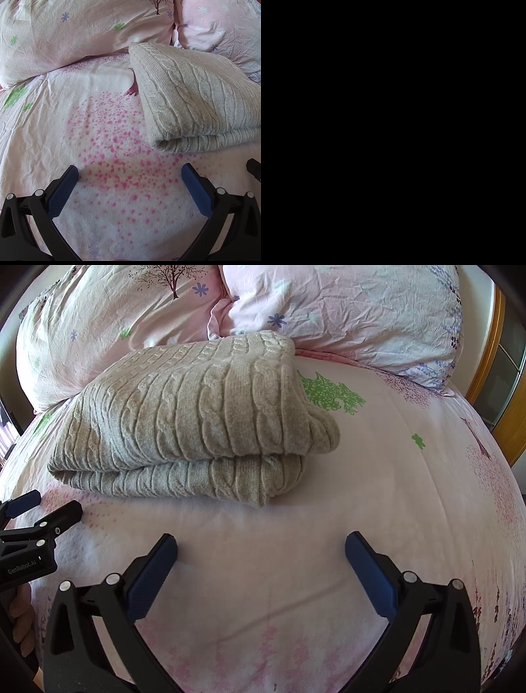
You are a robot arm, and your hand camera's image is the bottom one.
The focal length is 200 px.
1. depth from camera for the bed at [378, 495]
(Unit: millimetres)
approx. 124 millimetres
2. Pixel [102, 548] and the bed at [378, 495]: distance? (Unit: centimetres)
approx. 19 centimetres
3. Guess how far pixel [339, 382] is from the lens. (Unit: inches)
approx. 9 inches
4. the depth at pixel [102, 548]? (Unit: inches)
approx. 4 inches
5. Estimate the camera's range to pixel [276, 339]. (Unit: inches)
approx. 6 inches
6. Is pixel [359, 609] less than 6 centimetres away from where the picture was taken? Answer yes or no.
no
